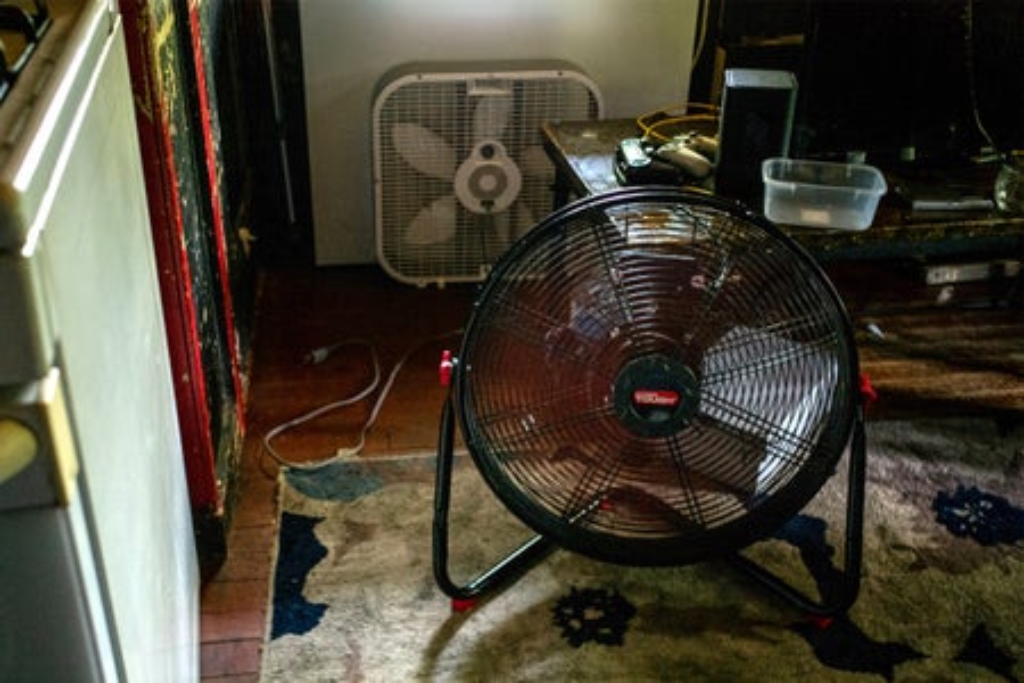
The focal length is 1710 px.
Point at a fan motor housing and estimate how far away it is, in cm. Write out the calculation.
Position in the image: (656, 395)
Endpoints: (615, 404), (699, 388)
Apparent span = sqrt((699 - 615)**2 + (404 - 388)**2) = 86 px
Actual span ~ 11.9 cm
Distance from the camera = focal length * actual span / apparent span = 1710 * 11.9 / 86 = 236.6 cm
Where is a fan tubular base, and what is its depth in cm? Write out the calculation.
Position in the image: (747, 565)
Endpoints: (433, 529), (861, 547)
Apparent span = sqrt((861 - 433)**2 + (547 - 529)**2) = 428 px
Actual span ~ 67.2 cm
Distance from the camera = focal length * actual span / apparent span = 1710 * 67.2 / 428 = 268.5 cm
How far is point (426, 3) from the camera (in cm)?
331.6
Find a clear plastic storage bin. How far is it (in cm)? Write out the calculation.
Position in the image: (822, 194)
Endpoints: (765, 190), (879, 196)
Apparent span = sqrt((879 - 765)**2 + (196 - 190)**2) = 114 px
Actual span ~ 17.8 cm
Distance from the camera = focal length * actual span / apparent span = 1710 * 17.8 / 114 = 267.0 cm
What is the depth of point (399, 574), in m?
2.732
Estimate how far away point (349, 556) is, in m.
2.765
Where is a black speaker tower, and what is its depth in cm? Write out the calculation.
Position in the image: (752, 128)
Endpoints: (736, 196), (765, 69)
Apparent span = sqrt((765 - 736)**2 + (196 - 69)**2) = 130 px
Actual span ~ 20.5 cm
Distance from the camera = focal length * actual span / apparent span = 1710 * 20.5 / 130 = 269.7 cm
